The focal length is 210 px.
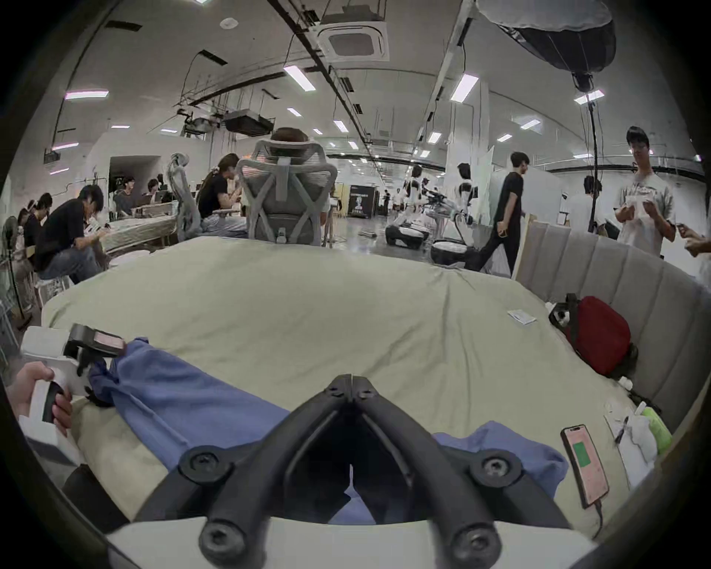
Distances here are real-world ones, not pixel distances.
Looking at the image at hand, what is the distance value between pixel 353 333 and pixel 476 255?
2.810m

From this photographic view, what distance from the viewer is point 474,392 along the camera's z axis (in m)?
0.287

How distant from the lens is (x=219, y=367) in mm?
276

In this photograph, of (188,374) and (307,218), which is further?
(307,218)

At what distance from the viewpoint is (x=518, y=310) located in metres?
0.593

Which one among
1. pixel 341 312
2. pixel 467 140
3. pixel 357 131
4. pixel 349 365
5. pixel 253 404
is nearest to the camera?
pixel 253 404

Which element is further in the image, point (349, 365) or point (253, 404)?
point (349, 365)

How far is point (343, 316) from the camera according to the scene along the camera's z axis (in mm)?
477

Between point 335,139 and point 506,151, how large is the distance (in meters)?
5.856

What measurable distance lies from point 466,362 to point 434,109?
722.1 cm

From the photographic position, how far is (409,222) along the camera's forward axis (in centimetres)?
391.1

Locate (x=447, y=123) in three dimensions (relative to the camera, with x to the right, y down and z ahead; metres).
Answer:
(2.783, -4.895, 4.782)

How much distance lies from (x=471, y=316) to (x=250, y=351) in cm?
55.4

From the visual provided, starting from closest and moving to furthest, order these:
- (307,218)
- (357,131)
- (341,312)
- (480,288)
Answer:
1. (341,312)
2. (480,288)
3. (307,218)
4. (357,131)

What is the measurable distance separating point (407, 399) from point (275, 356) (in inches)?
8.82

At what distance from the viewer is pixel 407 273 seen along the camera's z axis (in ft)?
2.720

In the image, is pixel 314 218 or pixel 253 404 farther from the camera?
pixel 314 218

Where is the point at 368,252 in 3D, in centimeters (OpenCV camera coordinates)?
(20.1, -49.9, 319.3)

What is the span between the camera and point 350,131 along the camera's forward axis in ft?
20.665

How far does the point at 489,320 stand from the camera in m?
0.518

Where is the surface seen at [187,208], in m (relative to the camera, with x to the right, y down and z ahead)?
(-1.358, -0.613, 1.274)

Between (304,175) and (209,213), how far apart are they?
1120 mm

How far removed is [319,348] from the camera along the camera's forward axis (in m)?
0.367
